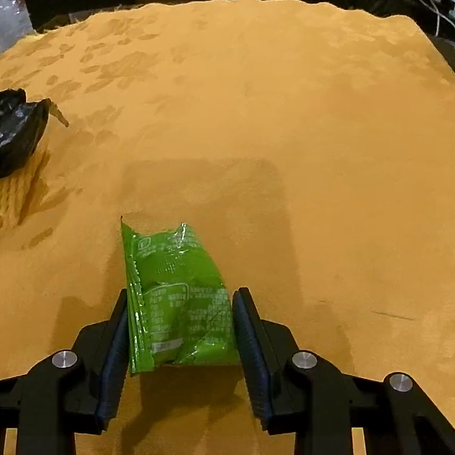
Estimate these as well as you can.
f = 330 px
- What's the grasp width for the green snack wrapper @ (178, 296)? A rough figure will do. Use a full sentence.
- The true width of the green snack wrapper @ (178, 296) is 33 mm.
